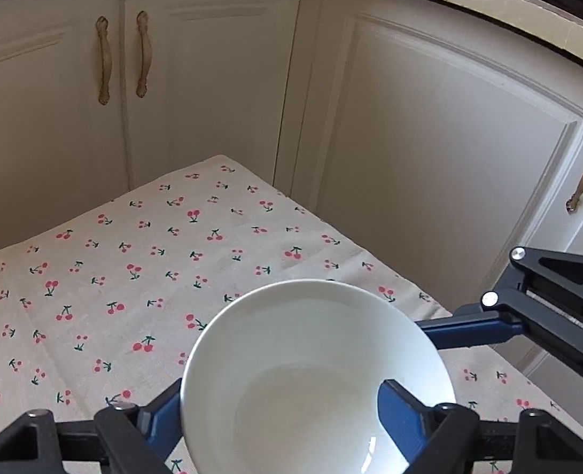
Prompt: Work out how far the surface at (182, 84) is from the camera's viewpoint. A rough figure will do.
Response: 65 cm.

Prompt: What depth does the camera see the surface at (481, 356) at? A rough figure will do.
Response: 29 cm.

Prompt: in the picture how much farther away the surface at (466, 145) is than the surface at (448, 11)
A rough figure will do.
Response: 9 cm.

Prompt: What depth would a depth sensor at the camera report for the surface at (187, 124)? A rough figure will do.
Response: 70 cm.

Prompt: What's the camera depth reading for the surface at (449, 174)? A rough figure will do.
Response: 66 cm.

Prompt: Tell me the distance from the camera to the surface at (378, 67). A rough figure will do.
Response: 67 cm.

